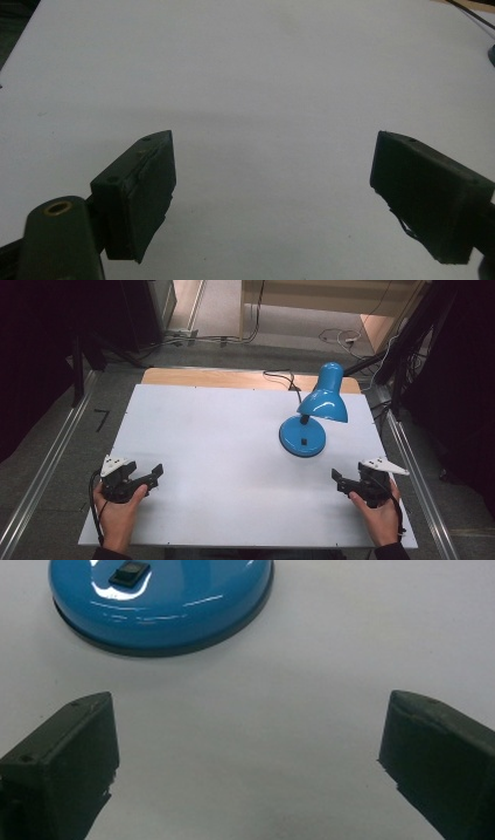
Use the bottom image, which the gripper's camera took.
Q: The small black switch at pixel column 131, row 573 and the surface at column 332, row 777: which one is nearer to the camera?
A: surface at column 332, row 777
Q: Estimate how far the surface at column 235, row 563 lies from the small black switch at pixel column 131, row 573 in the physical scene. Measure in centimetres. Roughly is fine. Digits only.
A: 6
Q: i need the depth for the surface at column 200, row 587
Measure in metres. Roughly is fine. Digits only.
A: 0.19
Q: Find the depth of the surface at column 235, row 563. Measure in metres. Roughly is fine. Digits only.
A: 0.20
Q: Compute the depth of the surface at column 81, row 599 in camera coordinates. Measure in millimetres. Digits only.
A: 182
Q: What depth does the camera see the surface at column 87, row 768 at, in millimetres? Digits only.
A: 77
